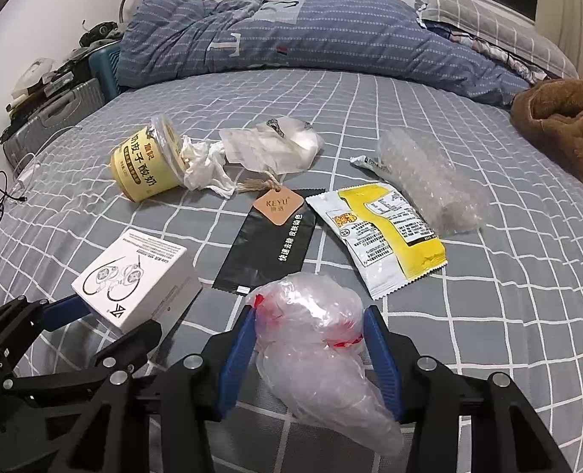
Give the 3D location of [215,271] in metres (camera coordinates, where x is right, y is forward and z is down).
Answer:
(-0.058, 0.194, 0.027)

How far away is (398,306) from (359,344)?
73mm

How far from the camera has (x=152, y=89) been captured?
0.73 m

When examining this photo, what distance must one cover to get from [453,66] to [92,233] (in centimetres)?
91.2

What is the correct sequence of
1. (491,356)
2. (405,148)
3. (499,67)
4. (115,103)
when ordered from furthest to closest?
(115,103)
(499,67)
(405,148)
(491,356)

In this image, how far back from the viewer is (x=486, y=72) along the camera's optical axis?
0.53 metres

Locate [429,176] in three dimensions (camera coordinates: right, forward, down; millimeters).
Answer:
(121, 207, -55)

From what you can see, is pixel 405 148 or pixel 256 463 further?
pixel 405 148

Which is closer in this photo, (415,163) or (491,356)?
(491,356)

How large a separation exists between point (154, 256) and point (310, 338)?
0.12 meters

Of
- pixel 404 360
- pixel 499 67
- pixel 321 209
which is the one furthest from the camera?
pixel 499 67

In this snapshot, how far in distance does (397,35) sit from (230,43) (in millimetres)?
523

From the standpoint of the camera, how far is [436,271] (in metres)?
0.18

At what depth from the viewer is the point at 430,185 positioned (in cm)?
20.1

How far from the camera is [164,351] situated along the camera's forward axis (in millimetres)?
149

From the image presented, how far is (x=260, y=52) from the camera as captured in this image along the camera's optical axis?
684mm

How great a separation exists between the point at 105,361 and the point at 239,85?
705 millimetres

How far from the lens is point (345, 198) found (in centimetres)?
23.1

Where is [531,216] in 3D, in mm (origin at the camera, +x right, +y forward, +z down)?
(286, 216, -29)

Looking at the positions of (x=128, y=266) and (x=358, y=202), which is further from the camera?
(x=358, y=202)

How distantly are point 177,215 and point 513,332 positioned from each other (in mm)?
312

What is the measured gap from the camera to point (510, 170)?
288 mm

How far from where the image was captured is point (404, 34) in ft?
1.79
